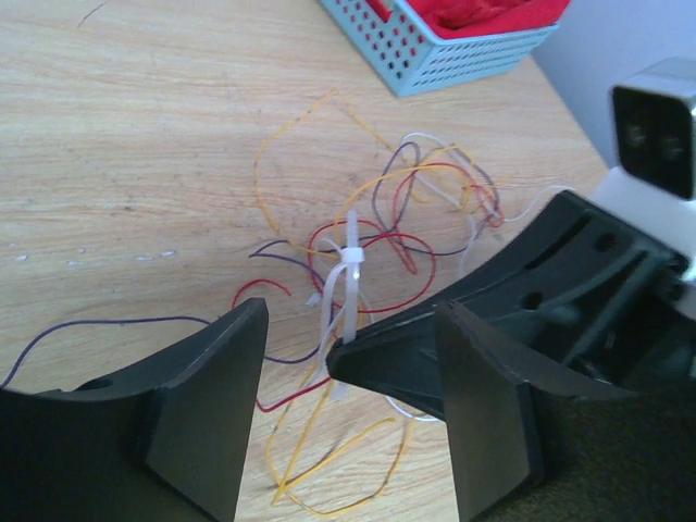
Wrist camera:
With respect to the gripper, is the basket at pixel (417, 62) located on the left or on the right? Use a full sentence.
From the hand's current position, the basket at pixel (417, 62) is to the right.
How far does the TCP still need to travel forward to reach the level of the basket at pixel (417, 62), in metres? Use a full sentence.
The gripper's remaining advance to be level with the basket at pixel (417, 62) is 0.36 m.
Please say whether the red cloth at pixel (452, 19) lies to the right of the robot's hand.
Yep
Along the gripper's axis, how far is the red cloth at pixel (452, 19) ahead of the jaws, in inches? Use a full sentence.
The forward distance from the fingertips along the approach axis to the red cloth at pixel (452, 19) is 17 in.
